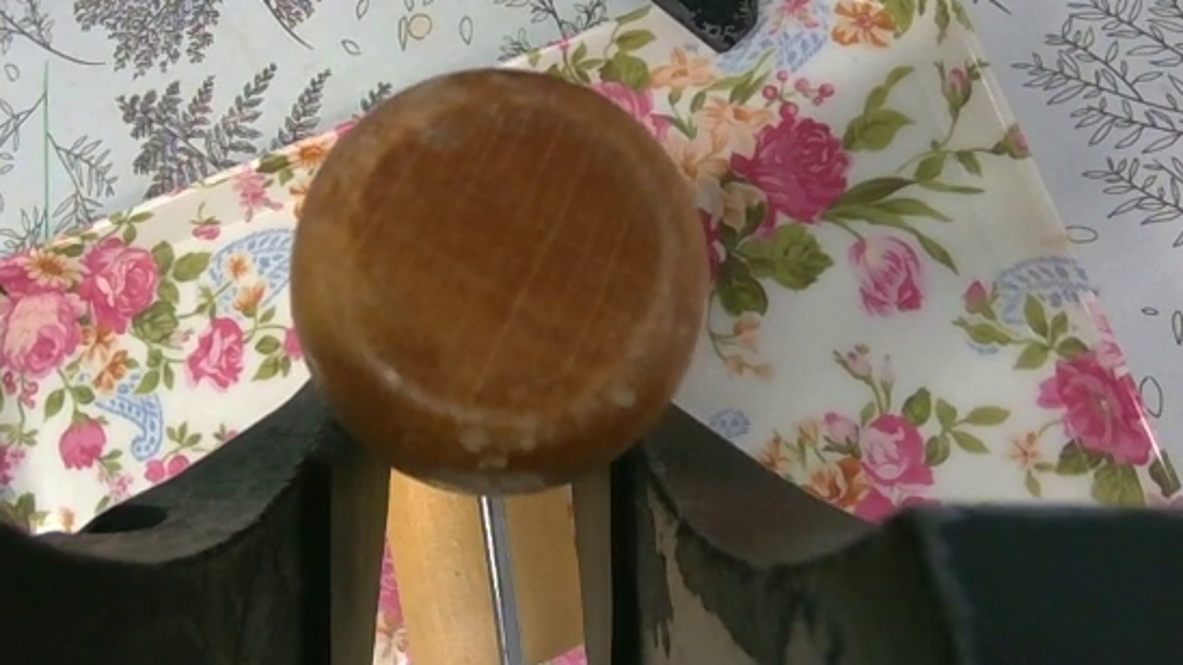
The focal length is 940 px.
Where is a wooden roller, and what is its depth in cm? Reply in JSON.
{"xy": [499, 242], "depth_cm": 8.6}
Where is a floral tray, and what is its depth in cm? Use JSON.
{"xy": [912, 376], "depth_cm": 21.6}
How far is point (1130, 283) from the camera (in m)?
0.21
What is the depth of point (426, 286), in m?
0.09
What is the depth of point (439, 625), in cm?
18.0
